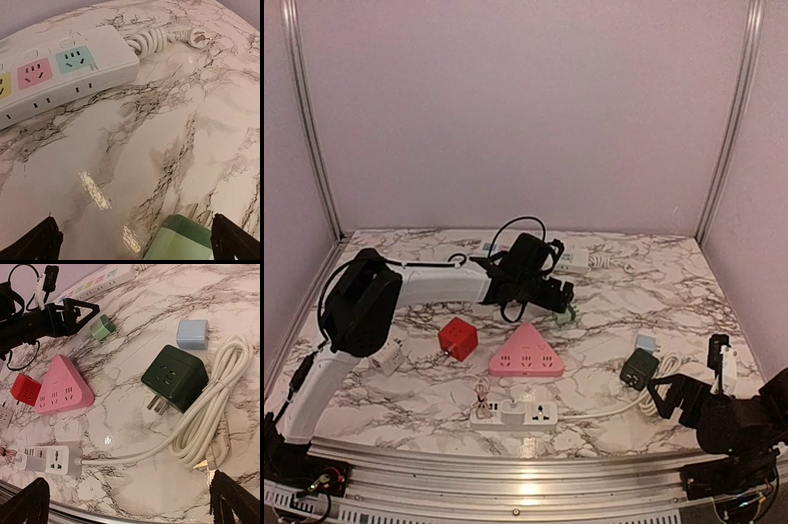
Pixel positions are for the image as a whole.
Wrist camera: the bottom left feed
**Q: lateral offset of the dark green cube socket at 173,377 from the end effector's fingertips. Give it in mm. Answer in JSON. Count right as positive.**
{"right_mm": 51}

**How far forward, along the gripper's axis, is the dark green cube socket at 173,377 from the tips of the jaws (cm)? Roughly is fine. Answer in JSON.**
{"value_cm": 12}

